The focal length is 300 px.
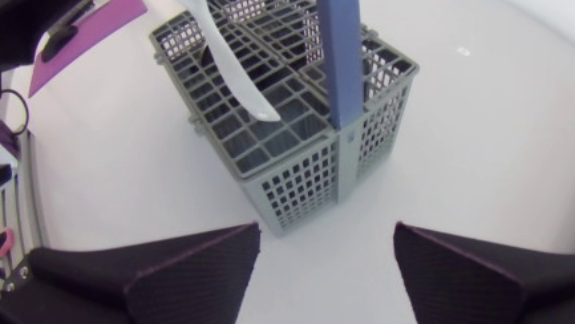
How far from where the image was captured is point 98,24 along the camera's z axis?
580 millimetres

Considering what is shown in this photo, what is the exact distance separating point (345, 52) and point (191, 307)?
0.404ft

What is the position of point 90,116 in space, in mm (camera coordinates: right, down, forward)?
(-314, -68, 401)

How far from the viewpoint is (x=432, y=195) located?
26.5 centimetres

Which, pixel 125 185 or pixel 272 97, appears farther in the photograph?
pixel 125 185

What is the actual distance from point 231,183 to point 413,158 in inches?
7.35

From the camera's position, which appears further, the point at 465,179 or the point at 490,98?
the point at 490,98

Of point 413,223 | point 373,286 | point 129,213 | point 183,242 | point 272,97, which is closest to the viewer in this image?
point 183,242

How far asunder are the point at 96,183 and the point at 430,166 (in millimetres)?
394

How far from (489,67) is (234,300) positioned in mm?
433

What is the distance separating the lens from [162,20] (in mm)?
517

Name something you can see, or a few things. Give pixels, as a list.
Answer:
- white utensil [227, 63]

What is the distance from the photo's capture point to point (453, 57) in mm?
361

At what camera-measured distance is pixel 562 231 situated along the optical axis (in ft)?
0.698

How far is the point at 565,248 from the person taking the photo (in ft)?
0.665

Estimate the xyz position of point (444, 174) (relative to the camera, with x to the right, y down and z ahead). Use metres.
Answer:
(0.156, 0.014, 0.274)

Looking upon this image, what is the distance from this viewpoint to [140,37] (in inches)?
19.59

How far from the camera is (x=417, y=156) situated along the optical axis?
28.9 centimetres
